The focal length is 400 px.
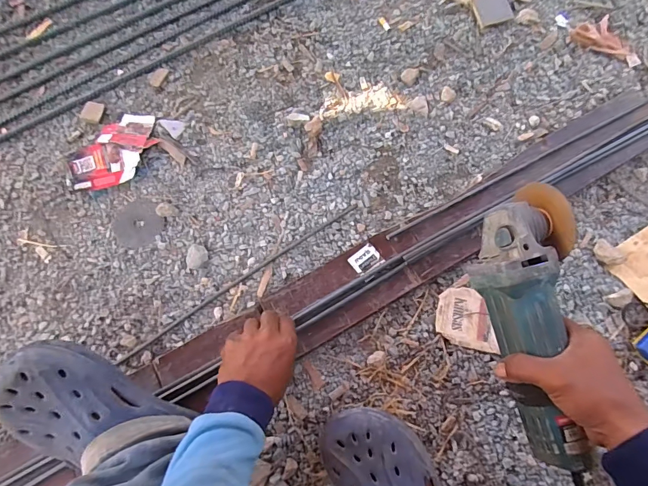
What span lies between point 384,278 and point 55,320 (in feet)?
1.502

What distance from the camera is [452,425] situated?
50.8 cm

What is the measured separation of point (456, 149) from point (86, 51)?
0.643 meters

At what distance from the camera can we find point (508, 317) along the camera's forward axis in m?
0.380

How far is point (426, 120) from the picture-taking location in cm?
63.3

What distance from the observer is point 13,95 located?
2.163 ft

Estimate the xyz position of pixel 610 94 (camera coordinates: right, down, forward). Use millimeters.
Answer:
(457, -237, 637)

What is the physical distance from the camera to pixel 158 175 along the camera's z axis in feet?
2.005

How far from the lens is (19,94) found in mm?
661

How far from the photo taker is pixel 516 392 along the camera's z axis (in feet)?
1.245

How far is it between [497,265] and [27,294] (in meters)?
0.613

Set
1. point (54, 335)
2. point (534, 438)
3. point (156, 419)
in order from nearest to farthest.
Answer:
point (534, 438) < point (156, 419) < point (54, 335)

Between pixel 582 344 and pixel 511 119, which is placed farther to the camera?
pixel 511 119

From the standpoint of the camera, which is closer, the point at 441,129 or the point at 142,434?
the point at 142,434

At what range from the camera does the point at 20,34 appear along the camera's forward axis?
2.302ft

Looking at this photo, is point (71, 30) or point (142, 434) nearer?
point (142, 434)

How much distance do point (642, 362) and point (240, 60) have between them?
2.416 ft

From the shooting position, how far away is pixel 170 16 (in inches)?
27.55

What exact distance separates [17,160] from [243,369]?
1.700 feet

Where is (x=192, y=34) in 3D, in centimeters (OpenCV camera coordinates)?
(-22.8, -36.0, 68.9)

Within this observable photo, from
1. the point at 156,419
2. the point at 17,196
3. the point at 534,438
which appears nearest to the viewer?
the point at 534,438

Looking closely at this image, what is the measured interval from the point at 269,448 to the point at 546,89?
0.676 meters

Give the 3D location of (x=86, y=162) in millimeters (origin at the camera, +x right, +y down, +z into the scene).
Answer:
(-363, -124, 610)
